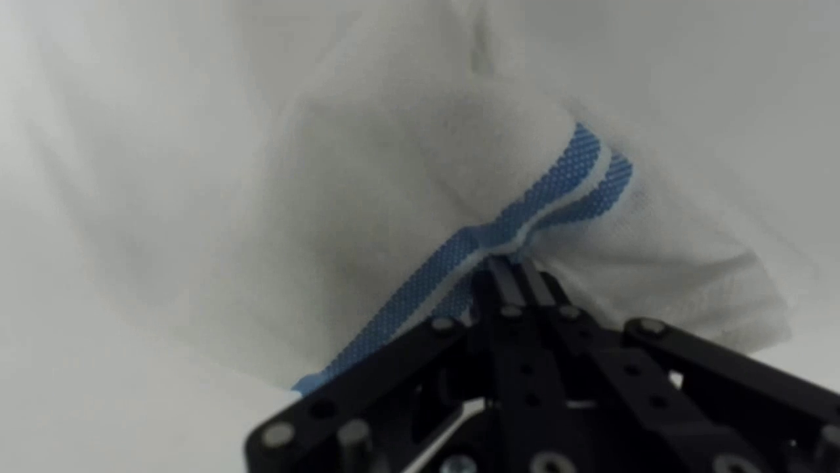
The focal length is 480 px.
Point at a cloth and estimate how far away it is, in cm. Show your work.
Location: (275, 250)
Endpoints: (60, 206), (675, 184)
Size in the image = sqrt((675 - 60)^2 + (206 - 184)^2) = 615 px
True size ≈ 21.6 cm
Depth = focal length * true size / size in the image = 480 * 21.6 / 615 = 16.9 cm
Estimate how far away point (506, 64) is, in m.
0.15
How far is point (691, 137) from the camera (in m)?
0.15
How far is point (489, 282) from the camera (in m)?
0.16
